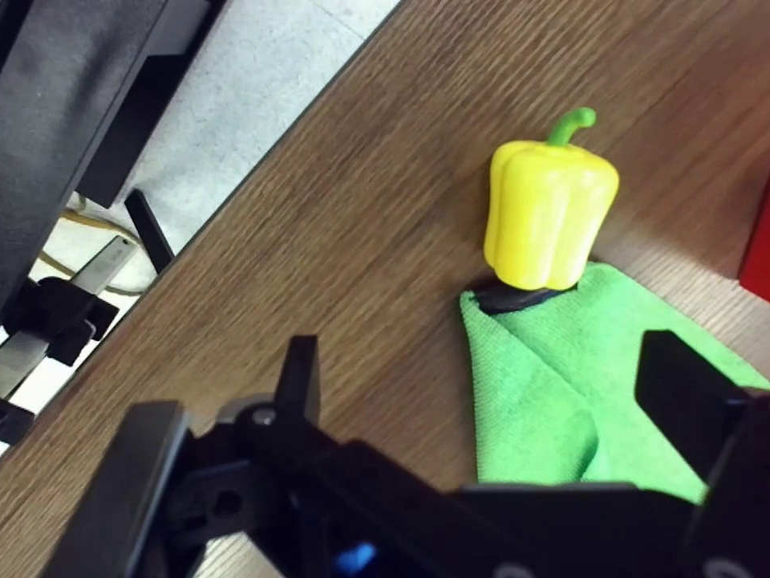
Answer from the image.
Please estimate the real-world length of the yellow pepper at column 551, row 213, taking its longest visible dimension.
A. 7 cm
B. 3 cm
A
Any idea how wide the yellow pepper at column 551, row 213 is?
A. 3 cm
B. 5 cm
B
